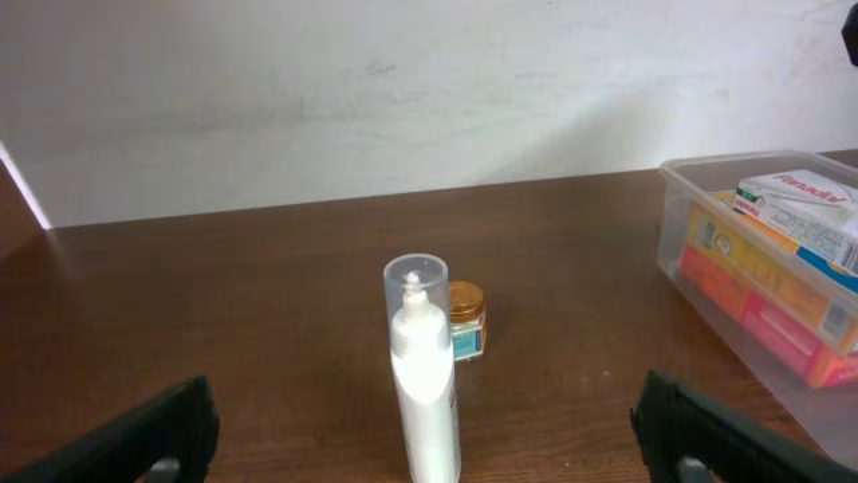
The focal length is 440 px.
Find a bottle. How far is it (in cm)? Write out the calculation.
Position in the image: (416, 273)
Edge pixels: (393, 371), (453, 367)
Size in the image = sqrt((453 - 393)^2 + (371 - 367)^2) = 60 px
Actual size: about 2.8 cm
Distance = focal length * actual size / size in the image = 440 * 2.8 / 60 = 20.5 cm
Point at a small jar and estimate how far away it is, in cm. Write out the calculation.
Position in the image: (465, 294)
Edge pixels: (465, 282), (469, 359)
Size in the image = sqrt((469 - 465)^2 + (359 - 282)^2) = 77 px
Actual size: about 5.9 cm
Distance = focal length * actual size / size in the image = 440 * 5.9 / 77 = 33.7 cm
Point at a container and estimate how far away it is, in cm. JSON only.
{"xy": [740, 302], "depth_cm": 30.9}
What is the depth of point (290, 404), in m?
0.315
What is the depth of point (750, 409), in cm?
27.6
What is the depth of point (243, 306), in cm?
42.5
